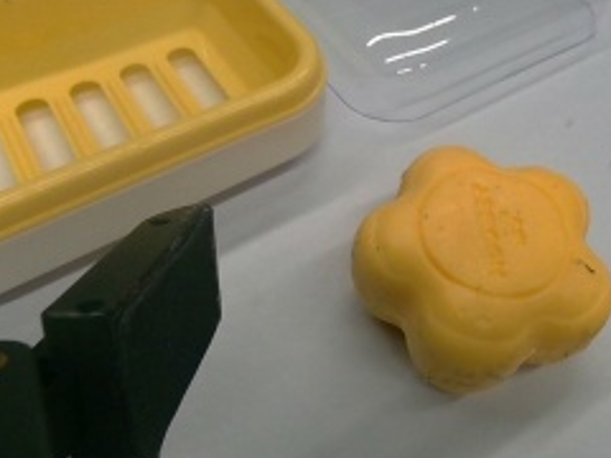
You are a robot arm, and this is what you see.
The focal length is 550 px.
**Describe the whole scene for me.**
A flower-shaped, yellow-orange piece that looks like soap sits on a white surface at the right. A two-tone tray with slots is at the upper left, with a clear plastic lid or tray next to it at the top. A dark gripper finger reaches in from the lower left.

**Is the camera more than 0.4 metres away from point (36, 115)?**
No

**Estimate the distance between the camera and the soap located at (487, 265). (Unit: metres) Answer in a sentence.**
The camera's distance to the soap located at (487, 265) comes out to 0.125 metres.

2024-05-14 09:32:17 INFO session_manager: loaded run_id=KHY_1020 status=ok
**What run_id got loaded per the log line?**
The run_id is KHY_1020.

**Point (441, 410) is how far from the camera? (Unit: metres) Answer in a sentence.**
Point (441, 410) sits 0.141 metres from the camera.

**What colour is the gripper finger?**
Very dark, nearly black

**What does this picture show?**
A close-up wrist-camera view of a flower-shaped soap-like object, a slotted tray and a clear plastic piece on a white surface.

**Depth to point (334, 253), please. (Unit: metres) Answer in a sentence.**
Point (334, 253) appears at a camera distance of 0.168 metres.

